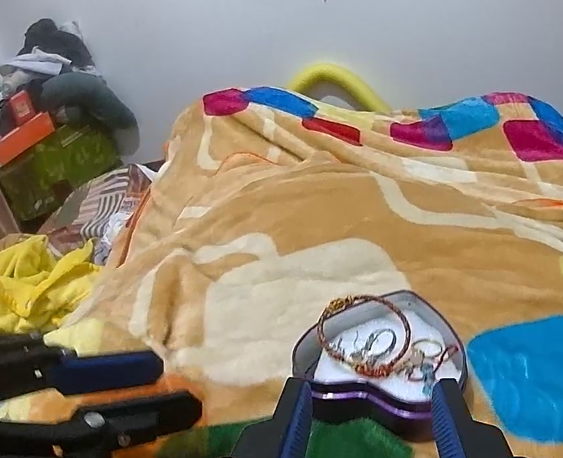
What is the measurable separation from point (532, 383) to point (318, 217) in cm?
24.4

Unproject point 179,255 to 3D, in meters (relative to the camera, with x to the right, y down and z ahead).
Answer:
(-0.104, 0.024, 0.410)

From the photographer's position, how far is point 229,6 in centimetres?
138.4

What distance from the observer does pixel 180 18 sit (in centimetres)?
145.9

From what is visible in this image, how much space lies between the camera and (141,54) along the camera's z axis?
1.595 meters

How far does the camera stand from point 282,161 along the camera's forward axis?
65.2 cm

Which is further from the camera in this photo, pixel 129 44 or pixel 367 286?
pixel 129 44

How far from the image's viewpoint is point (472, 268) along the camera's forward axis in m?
0.307

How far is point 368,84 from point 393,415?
138.5 centimetres

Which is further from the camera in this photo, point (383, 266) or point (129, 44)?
point (129, 44)

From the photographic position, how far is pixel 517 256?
302mm

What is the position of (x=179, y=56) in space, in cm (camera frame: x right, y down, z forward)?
(-44.1, -70.8, 155.6)

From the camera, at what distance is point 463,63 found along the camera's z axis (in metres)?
1.243

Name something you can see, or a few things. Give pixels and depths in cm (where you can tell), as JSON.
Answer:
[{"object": "box", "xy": [380, 363], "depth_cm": 22.7}, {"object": "beaded bracelet", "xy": [363, 333]}]

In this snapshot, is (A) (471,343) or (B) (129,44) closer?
(A) (471,343)

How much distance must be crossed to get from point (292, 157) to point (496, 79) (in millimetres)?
1003

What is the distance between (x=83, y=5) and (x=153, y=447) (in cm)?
193.9

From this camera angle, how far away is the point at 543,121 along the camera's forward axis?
0.596m
